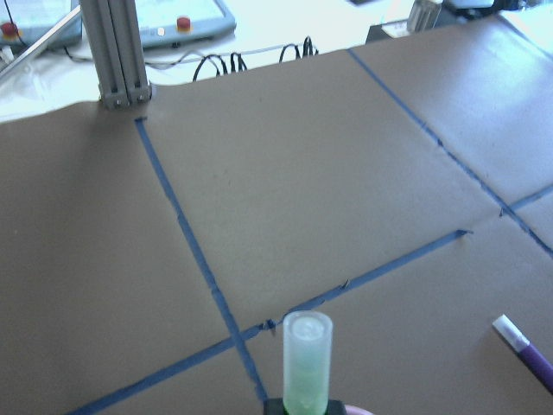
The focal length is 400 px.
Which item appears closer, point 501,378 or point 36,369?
point 36,369

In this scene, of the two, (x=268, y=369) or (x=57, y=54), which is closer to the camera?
(x=268, y=369)

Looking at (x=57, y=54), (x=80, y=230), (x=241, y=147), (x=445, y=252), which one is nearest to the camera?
(x=80, y=230)

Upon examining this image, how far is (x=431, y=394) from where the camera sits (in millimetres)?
378

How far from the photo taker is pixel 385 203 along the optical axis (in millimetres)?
521

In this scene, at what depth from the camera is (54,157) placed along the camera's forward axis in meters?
0.508

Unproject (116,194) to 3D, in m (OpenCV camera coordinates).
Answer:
(-0.193, -0.018, 0.484)

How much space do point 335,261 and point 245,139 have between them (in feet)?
0.726

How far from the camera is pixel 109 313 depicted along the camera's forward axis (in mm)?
395

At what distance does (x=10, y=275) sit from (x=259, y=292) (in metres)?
0.254

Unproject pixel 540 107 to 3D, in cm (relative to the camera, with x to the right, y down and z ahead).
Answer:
(45.5, -17.6, 69.1)

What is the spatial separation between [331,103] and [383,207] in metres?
0.213

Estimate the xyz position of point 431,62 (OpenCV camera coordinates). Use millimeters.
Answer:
(286, -272, 742)

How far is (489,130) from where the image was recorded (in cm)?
63.6

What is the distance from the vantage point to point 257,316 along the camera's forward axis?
0.408m

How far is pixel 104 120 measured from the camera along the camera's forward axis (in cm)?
55.6

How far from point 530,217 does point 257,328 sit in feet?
1.296

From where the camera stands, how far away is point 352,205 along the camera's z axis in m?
0.513

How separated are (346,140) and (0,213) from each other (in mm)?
448

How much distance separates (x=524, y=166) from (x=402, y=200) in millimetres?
219

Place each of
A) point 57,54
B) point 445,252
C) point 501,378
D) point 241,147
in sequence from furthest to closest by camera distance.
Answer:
point 57,54 > point 241,147 > point 445,252 > point 501,378

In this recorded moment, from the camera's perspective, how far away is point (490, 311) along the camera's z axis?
17.29 inches
